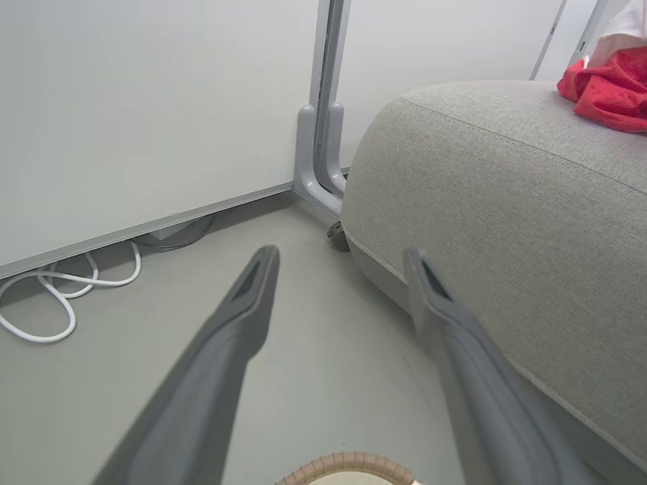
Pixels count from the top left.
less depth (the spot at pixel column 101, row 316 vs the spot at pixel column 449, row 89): The spot at pixel column 449, row 89.
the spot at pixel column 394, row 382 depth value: 45.1 centimeters.
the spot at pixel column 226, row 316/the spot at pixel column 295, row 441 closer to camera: The spot at pixel column 226, row 316.
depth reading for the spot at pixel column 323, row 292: 57.1 centimeters.
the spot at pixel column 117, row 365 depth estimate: 43.8 centimeters.
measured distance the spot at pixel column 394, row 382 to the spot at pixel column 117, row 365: 36.2 centimeters.
